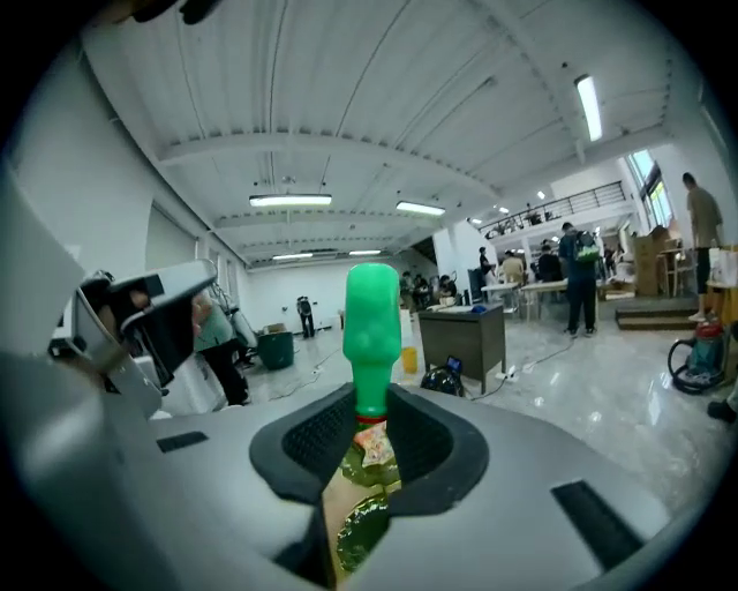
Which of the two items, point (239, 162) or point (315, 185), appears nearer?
point (239, 162)

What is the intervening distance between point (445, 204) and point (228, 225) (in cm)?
465.2

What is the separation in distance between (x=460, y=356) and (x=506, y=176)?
3.484 meters

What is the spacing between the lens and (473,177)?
2.565m

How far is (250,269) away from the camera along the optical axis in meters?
4.740

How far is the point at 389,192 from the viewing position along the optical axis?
2.948 metres

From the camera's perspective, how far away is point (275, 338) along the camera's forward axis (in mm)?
2664

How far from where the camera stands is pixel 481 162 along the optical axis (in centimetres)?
211.5

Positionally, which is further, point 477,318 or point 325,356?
point 325,356

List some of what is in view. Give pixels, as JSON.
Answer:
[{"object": "green-capped bottle", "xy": [373, 330]}]

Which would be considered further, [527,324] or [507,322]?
[507,322]

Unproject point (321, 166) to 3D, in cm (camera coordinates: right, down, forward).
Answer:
(-68.6, -177.9, 201.2)

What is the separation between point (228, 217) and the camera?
2.579m

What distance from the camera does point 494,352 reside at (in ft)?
4.424

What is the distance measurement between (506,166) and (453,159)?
1113 millimetres

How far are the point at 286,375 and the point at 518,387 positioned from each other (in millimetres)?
2938

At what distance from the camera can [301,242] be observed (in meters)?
4.768

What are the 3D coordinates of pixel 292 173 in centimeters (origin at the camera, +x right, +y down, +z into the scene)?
(-109.6, -171.1, 200.4)
